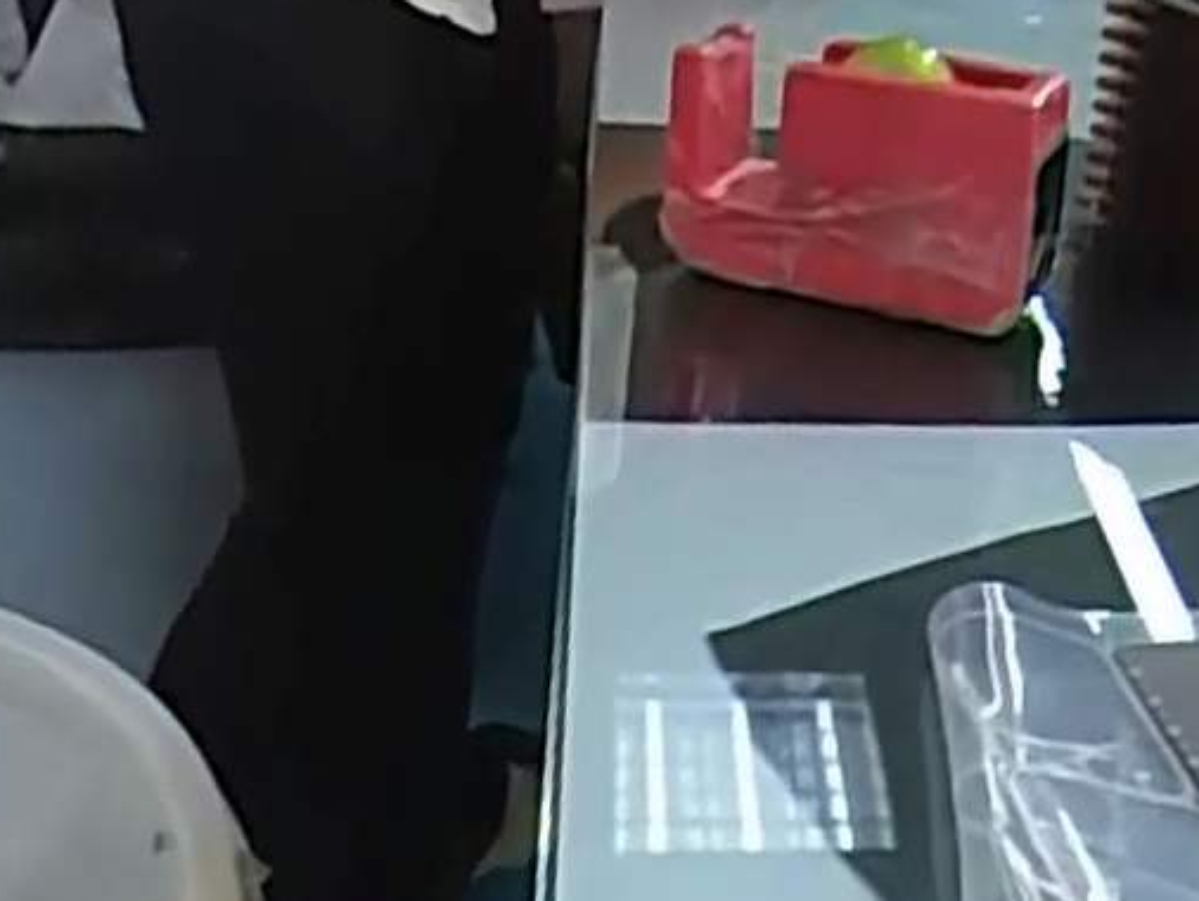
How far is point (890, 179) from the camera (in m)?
0.61
